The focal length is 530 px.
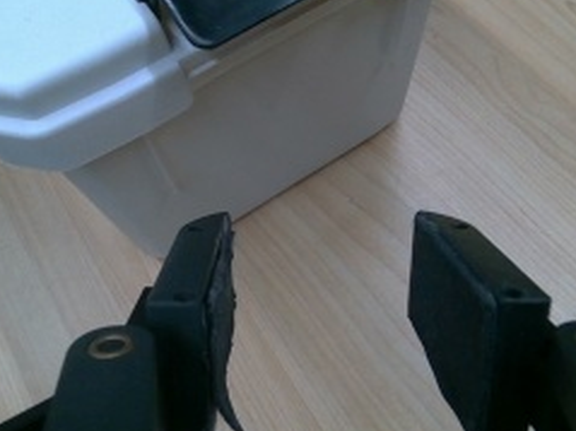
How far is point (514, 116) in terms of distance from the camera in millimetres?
281

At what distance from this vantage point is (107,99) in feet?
0.451

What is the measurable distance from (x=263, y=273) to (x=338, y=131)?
76 mm

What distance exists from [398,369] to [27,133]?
17.6 cm

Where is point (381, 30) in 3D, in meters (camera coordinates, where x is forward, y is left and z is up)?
(0.197, -0.035, 0.070)

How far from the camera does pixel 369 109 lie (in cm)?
24.6

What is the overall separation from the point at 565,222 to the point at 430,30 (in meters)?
0.135

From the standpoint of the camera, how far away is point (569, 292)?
0.788 feet

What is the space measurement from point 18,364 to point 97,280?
0.171 ft

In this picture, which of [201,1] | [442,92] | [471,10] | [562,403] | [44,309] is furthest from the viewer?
[471,10]

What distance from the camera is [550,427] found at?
6.9cm

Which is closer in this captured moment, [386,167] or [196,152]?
[196,152]

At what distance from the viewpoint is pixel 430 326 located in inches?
3.67

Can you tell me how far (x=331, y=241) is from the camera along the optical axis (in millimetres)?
258

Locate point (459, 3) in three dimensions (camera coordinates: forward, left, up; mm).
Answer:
(317, -103, 128)

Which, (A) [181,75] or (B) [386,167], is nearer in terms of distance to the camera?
(A) [181,75]

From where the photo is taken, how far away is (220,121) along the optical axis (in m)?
0.181

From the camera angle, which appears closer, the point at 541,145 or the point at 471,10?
the point at 541,145

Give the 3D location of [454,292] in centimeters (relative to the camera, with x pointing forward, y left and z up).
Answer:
(8.2, -2.6, -1.2)

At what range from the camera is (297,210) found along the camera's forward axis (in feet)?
0.872

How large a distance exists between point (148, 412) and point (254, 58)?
12.9 cm

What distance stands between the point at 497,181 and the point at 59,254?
22.5 centimetres

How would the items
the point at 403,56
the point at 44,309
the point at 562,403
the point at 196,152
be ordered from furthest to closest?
the point at 44,309, the point at 403,56, the point at 196,152, the point at 562,403
